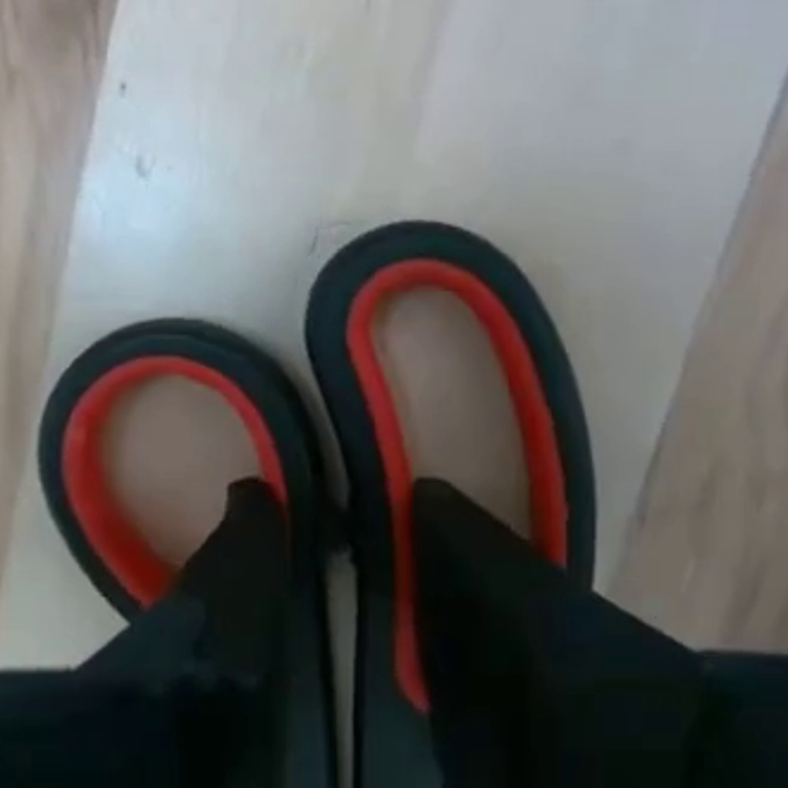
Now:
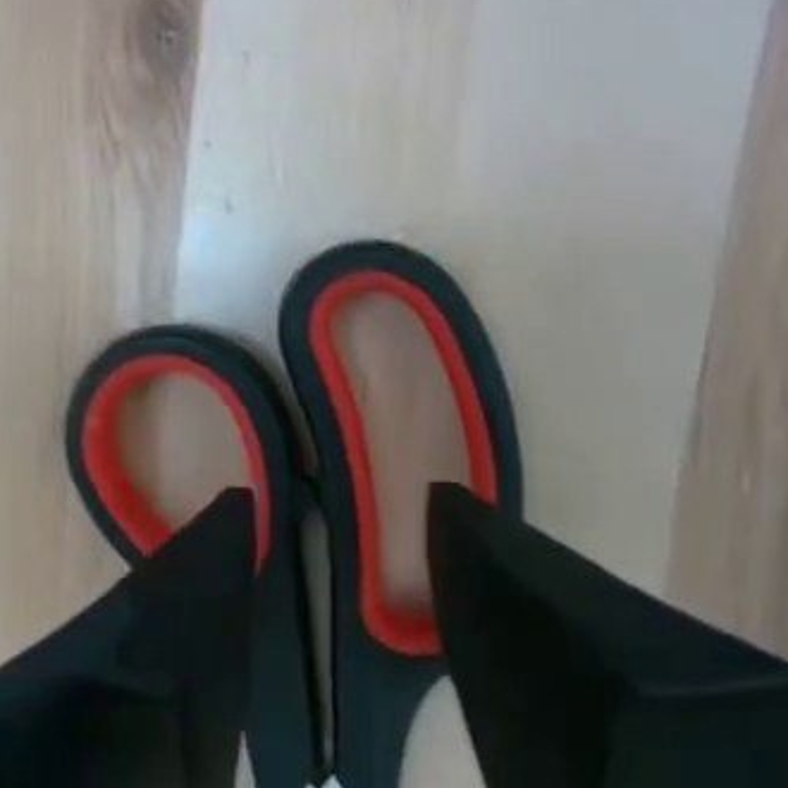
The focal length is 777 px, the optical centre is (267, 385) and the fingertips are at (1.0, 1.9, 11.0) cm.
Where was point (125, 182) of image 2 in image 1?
[19, 124]
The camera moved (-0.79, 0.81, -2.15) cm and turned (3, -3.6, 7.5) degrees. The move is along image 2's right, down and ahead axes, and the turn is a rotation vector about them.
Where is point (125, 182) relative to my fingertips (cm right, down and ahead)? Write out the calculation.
Match in image 1: (19, 124)
Lens distortion: small
With the camera's turn undone = (19, 124) rotated by (-3, 3.6, -7.5) degrees = (47, 203)
Parallax in x = 47 - 125 = -78 px
Pixels from centre = 47 - 267 = -220 px
Depth = (focal length * move right - pixels from centre * move ahead) / parallax = (777 * (-0.79) - (-220) * (-2.15)) / (-78) = (-613.83 - 473) / (-78) = -1086.83 / (-78) = 13.9 cm
Right of the camera = (x - centre x) * depth / focal length = (125 - 267) * 13.9 / 777 = -2.5 cm
Down from the camera = (y - centre y) * depth / focal length = (182 - 385) * 13.9 / 777 = -3.6 cm
From the fingertips = (right, down, depth) - fingertips = (-2.5, -3.6, 13.9) - (1.0, 1.9, 11.0) = (-3.5, -5.5, 2.9) cm
Between the fingers? no
